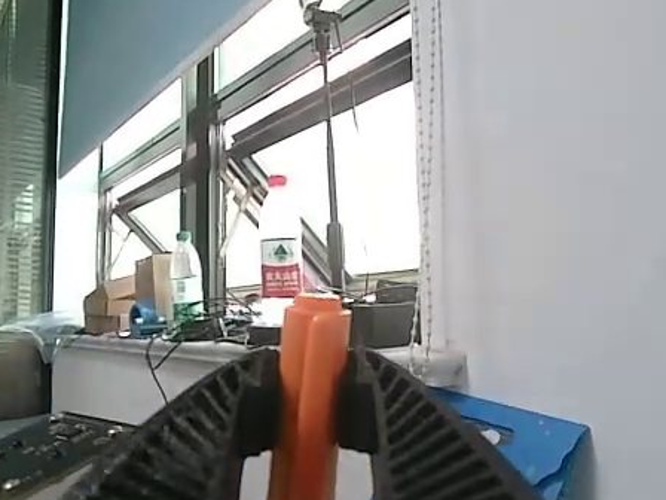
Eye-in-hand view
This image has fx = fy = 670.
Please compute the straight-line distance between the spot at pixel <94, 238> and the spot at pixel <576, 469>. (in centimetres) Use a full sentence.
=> The spot at pixel <94, 238> and the spot at pixel <576, 469> sit about 224.6 cm from each other.
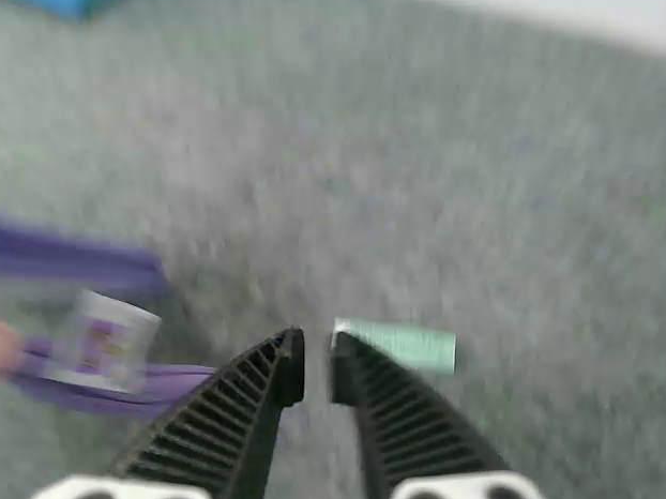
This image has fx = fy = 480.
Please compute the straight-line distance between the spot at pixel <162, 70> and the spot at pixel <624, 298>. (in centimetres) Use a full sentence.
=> The spot at pixel <162, 70> and the spot at pixel <624, 298> sit about 34.9 cm from each other.
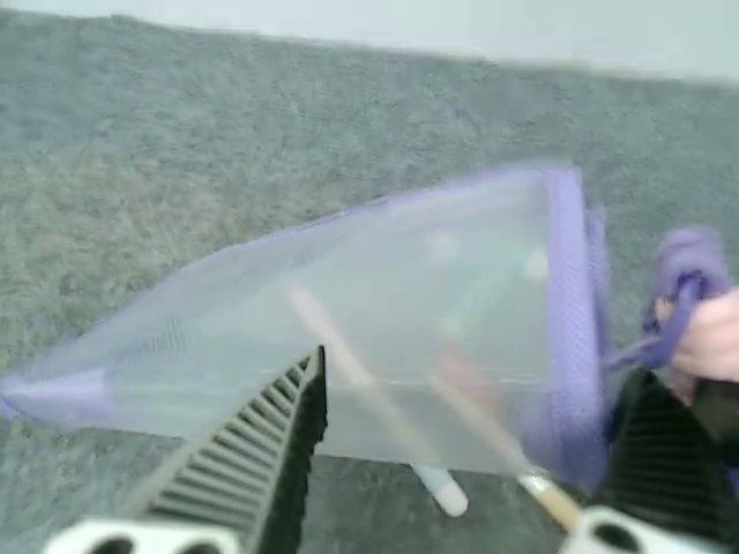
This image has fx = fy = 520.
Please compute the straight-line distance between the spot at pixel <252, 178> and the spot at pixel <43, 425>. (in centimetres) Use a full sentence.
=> The spot at pixel <252, 178> and the spot at pixel <43, 425> sit about 19.0 cm from each other.
